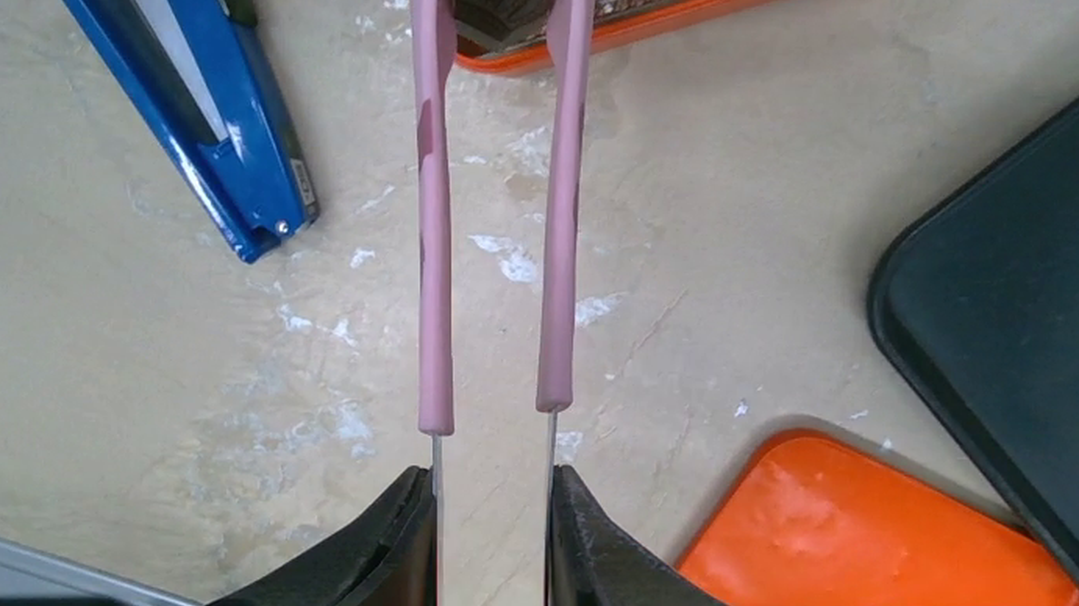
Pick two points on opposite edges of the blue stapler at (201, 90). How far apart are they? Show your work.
True span ≈ 5.4 cm
Endpoints: (150, 126), (261, 50)
Span in the image = √((261 − 150)² + (126 − 50)²) = 135 px
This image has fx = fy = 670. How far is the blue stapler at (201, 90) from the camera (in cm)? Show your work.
Distance = focal length × true span / span in the image = 670 × 5.4 / 135 = 26.8 cm
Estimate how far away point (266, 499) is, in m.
0.37
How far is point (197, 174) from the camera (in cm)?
27.2
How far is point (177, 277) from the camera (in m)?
0.33
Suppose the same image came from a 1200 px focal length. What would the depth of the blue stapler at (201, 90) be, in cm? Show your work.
Distance = focal length × true span / span in the image = 1200 × 5.4 / 135 = 48.0 cm
